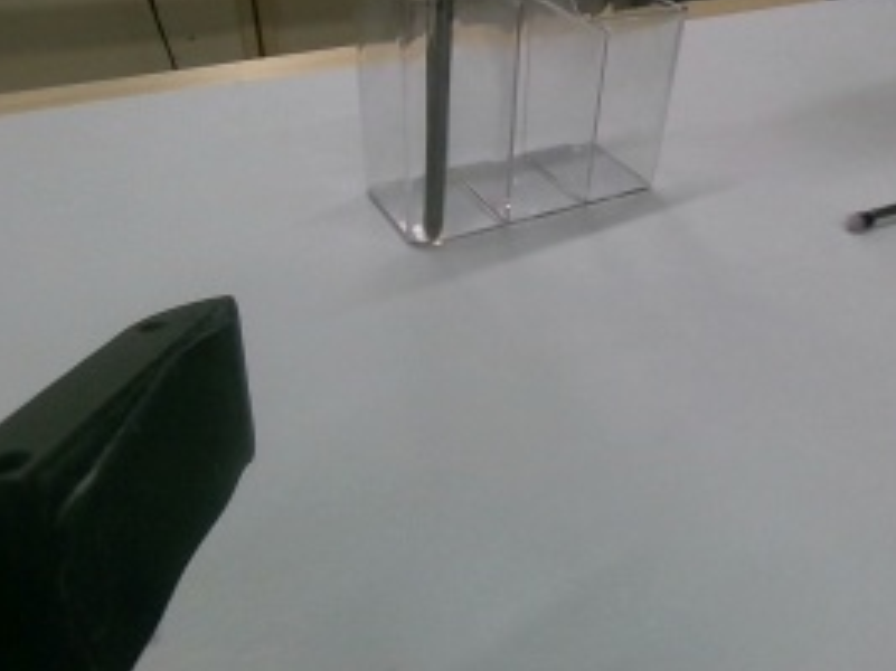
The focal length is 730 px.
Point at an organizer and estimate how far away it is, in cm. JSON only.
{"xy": [562, 48], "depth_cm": 27.7}
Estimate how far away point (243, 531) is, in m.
0.187
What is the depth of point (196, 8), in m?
1.377
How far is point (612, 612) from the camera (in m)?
0.175
